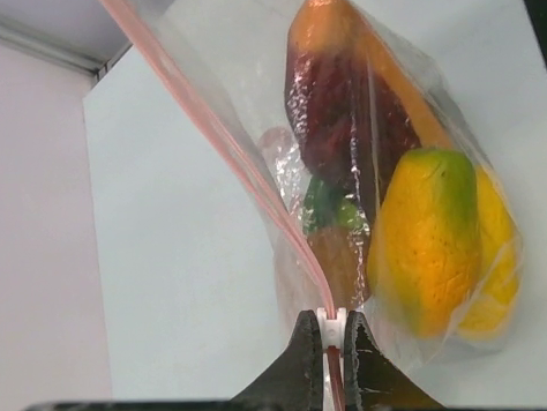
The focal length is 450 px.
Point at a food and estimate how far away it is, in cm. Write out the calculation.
Pixel: (426, 238)
Endpoints: (416, 334), (437, 150)
Span in the image = √((437 - 416)² + (334 - 150)²) = 185 px
Actual span ≈ 9.8 cm
Distance from the camera = focal length · actual span / span in the image = 450 · 9.8 / 185 = 23.8 cm
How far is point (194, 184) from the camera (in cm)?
59.3
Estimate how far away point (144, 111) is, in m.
0.671
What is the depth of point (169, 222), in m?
0.622
